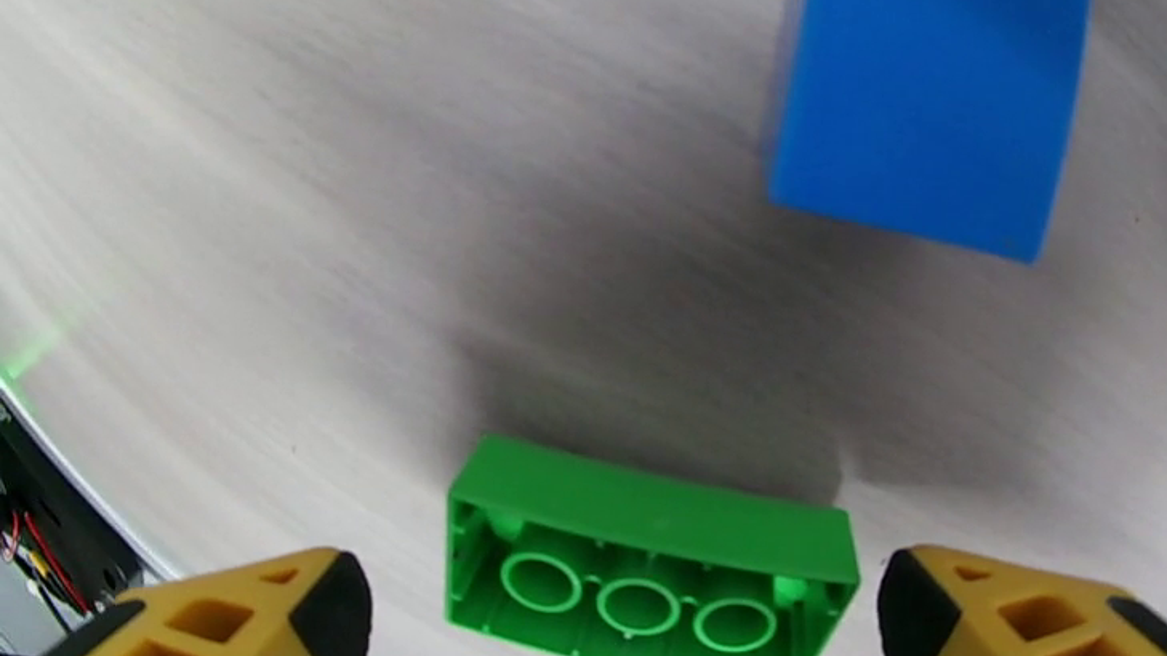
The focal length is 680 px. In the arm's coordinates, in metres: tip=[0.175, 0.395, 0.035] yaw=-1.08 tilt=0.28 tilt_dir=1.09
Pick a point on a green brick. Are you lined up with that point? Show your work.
Green brick: pixel (649, 568)
Going straight down, the gripper lands at: (656, 581)
Error right in the image ≈ -0.001 m
Error up in the image ≈ 0.002 m
Image right, in the arm's axes = (cos(yaw), sin(yaw)) = (cos(-1.08), sin(-1.08)) = (0.471, -0.882)
Image up, in the arm's axes = (-sin(yaw), cos(yaw)) = (0.882, 0.471)
Move = error right * image right + error up * image up = -0.001 * (0.471, -0.882) + 0.002 * (0.882, 0.471) = (0.001, 0.002) m
Goal = tip + move = (0.175, 0.395) + (0.001, 0.002) = (0.176, 0.397) m
Distance to move = sqrt(0.001^2 + 0.002^2) = 0.002 m
Lined up (within 0.02 m)? 0.002 < 0.02, so yes
